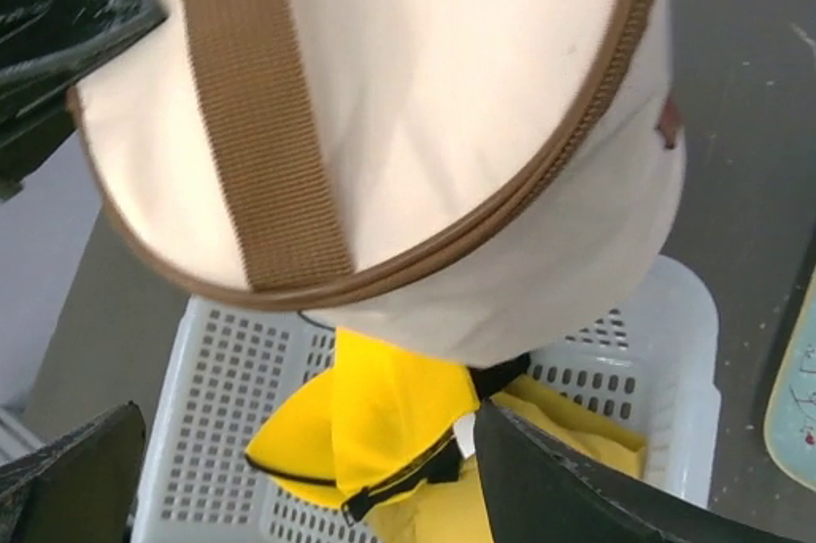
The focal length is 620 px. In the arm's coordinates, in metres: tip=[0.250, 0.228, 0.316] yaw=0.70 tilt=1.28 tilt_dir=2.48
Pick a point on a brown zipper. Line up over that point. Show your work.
Brown zipper: at (448, 246)
Going straight down, the gripper lands at: (588, 498)
Offset right in the picture ≈ 0.039 m (measured in the arm's xy plane; from this camera angle, the point appears left of the landing spot)
Offset up in the picture ≈ 0.032 m
Picture right, in the arm's axes = (cos(yaw), sin(yaw)) = (cos(0.70), sin(0.70)) = (0.765, 0.644)
Picture up, in the arm's axes = (-sin(yaw), cos(yaw)) = (-0.644, 0.765)
Move = offset right × picture right + offset up × picture up = 0.039 × (0.765, 0.644) + 0.032 × (-0.644, 0.765) = (0.009, 0.050) m
New position = tip + move = (0.250, 0.228) + (0.009, 0.050) = (0.259, 0.278) m
Length of the move = √(0.009² + 0.050²) = 0.051 m
Lined up before the move (within 0.02 m)? 0.051 ≥ 0.02, so no
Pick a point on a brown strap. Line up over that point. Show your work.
Brown strap: at (240, 29)
Going straight down, the gripper lands at: (588, 498)
Offset right in the picture ≈ -0.002 m
Offset up in the picture ≈ 0.094 m
Picture right, in the arm's axes = (cos(yaw), sin(yaw)) = (cos(0.70), sin(0.70)) = (0.765, 0.644)
Picture up, in the arm's axes = (-sin(yaw), cos(yaw)) = (-0.644, 0.765)
Move = offset right × picture right + offset up × picture up = -0.002 × (0.765, 0.644) + 0.094 × (-0.644, 0.765) = (-0.062, 0.071) m
New position = tip + move = (0.250, 0.228) + (-0.062, 0.071) = (0.188, 0.299) m
Length of the move = √((-0.062)² + 0.071²) = 0.094 m
Lined up before the move (within 0.02 m)? 0.094 ≥ 0.02, so no
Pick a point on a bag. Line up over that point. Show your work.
Bag: at (413, 145)
Going straight down, the gripper lands at: (588, 498)
Offset right in the picture ≈ 0.035 m (measured in the arm's xy plane; from this camera angle, the point appears left of the landing spot)
Offset up in the picture ≈ 0.058 m
Picture right, in the arm's axes = (cos(yaw), sin(yaw)) = (cos(0.70), sin(0.70)) = (0.765, 0.644)
Picture up, in the arm's axes = (-sin(yaw), cos(yaw)) = (-0.644, 0.765)
Move = offset right × picture right + offset up × picture up = 0.035 × (0.765, 0.644) + 0.058 × (-0.644, 0.765) = (-0.011, 0.067) m
New position = tip + move = (0.250, 0.228) + (-0.011, 0.067) = (0.239, 0.295) m
Length of the move = √((-0.011)² + 0.067²) = 0.068 m
Lined up before the move (within 0.02 m)? 0.068 ≥ 0.02, so no
